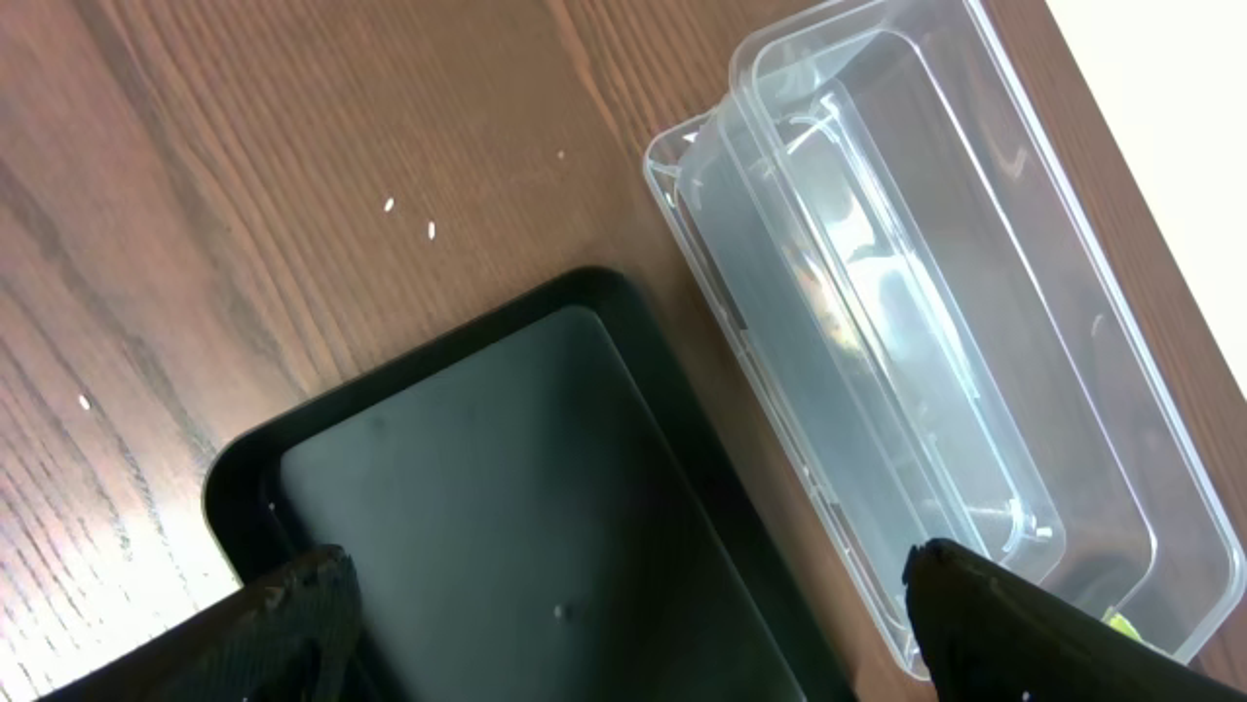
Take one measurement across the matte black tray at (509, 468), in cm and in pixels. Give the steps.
Actual size ≈ 18.9 cm
Opposite edges: (354, 670), (730, 468)
Apparent size = √((730 − 354)² + (670 − 468)²) = 427 px
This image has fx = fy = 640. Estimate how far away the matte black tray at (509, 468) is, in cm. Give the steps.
Depth = focal length × actual size / apparent size = 640 × 18.9 / 427 = 28.3 cm
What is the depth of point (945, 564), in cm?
8.2
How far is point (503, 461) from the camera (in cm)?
29.2
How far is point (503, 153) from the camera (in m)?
0.312
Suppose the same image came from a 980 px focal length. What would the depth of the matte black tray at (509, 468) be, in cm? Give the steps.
Depth = focal length × actual size / apparent size = 980 × 18.9 / 427 = 43.4 cm
